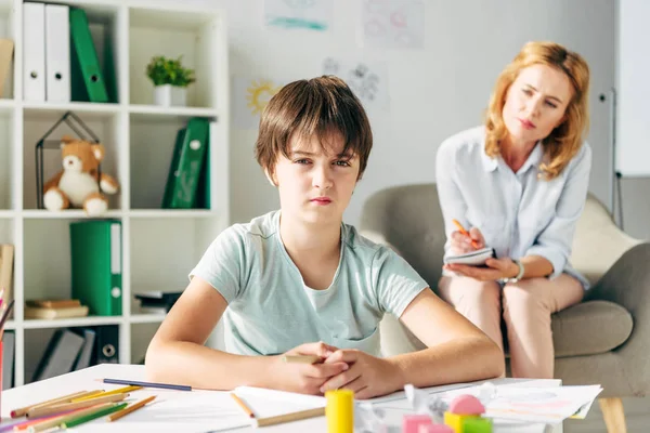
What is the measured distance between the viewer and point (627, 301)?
2217 millimetres

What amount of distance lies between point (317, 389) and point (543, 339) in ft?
3.73

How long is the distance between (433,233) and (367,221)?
0.76ft

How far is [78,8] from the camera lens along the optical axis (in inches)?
98.3

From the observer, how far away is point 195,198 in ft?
8.82

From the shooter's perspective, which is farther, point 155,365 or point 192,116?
point 192,116

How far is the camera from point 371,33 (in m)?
3.22

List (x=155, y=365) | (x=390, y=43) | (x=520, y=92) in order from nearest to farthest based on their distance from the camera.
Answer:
(x=155, y=365), (x=520, y=92), (x=390, y=43)

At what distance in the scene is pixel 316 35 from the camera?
10.3ft

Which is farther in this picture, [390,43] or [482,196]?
[390,43]

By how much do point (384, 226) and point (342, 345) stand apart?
123 cm

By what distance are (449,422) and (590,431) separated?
205 centimetres

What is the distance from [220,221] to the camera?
2615 millimetres

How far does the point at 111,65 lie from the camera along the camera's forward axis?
8.83 ft

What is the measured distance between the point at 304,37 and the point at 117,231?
1150 millimetres

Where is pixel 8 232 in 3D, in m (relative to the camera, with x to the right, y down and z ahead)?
(-1.07, 0.05, 2.66)

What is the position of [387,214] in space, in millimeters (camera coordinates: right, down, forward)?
(200, -5, 2533)

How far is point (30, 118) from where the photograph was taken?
8.75ft

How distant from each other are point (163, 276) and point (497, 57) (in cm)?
172

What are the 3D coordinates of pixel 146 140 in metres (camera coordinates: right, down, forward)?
(-0.64, -0.27, 2.84)

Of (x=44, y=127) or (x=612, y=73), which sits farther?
(x=612, y=73)

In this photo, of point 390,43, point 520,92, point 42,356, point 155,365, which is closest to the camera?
point 155,365

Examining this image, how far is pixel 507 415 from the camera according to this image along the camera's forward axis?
84 cm
